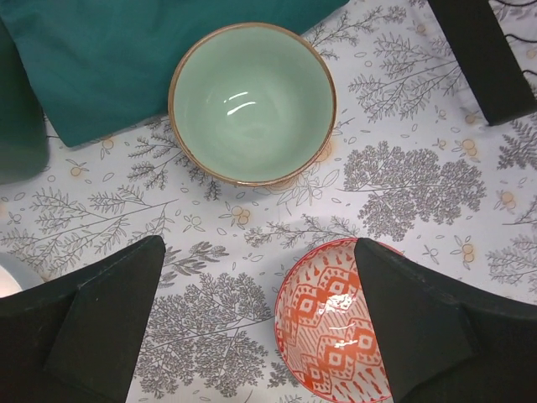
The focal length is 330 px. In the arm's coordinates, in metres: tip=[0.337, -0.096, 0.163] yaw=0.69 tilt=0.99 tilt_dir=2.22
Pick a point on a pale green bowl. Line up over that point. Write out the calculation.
Pale green bowl: at (252, 96)
Where the gripper would land: (252, 242)
Offset right in the image ≈ -0.001 m
Offset up in the image ≈ 0.119 m
Image right, in the arm's axes = (cos(yaw), sin(yaw)) = (cos(0.69), sin(0.69)) = (0.771, 0.637)
Image up, in the arm's axes = (-sin(yaw), cos(yaw)) = (-0.637, 0.771)
Move = offset right × image right + offset up × image up = -0.001 × (0.771, 0.637) + 0.119 × (-0.637, 0.771) = (-0.077, 0.091) m
Goal = tip + move = (0.337, -0.096) + (-0.077, 0.091) = (0.260, -0.005) m
Distance to move = √((-0.077)² + 0.091²) = 0.119 m
Lined up to begin with (within 0.02 m)? 0.119 ≥ 0.02, so no
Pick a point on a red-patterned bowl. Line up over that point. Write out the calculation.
Red-patterned bowl: at (325, 335)
Where the gripper would land: (252, 242)
Offset right in the image ≈ 0.061 m
Offset up in the image ≈ -0.078 m
Image right, in the arm's axes = (cos(yaw), sin(yaw)) = (cos(0.69), sin(0.69)) = (0.771, 0.637)
Image up, in the arm's axes = (-sin(yaw), cos(yaw)) = (-0.637, 0.771)
Move = offset right × image right + offset up × image up = 0.061 × (0.771, 0.637) + (-0.078) × (-0.637, 0.771) = (0.097, -0.021) m
Goal = tip + move = (0.337, -0.096) + (0.097, -0.021) = (0.434, -0.117) m
Distance to move = √(0.097² + (-0.021)²) = 0.099 m
Lined up to begin with (within 0.02 m)? 0.099 ≥ 0.02, so no
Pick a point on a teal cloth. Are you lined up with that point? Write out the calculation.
Teal cloth: at (101, 59)
Where the gripper would land: (252, 242)
Offset right in the image ≈ -0.121 m
Offset up in the image ≈ 0.144 m
Image right, in the arm's axes = (cos(yaw), sin(yaw)) = (cos(0.69), sin(0.69)) = (0.771, 0.637)
Image up, in the arm's axes = (-sin(yaw), cos(yaw)) = (-0.637, 0.771)
Move = offset right × image right + offset up × image up = -0.121 × (0.771, 0.637) + 0.144 × (-0.637, 0.771) = (-0.185, 0.034) m
Goal = tip + move = (0.337, -0.096) + (-0.185, 0.034) = (0.152, -0.062) m
Distance to move = √((-0.185)² + 0.034²) = 0.188 m
Lined up (within 0.02 m)? 0.188 ≥ 0.02, so no
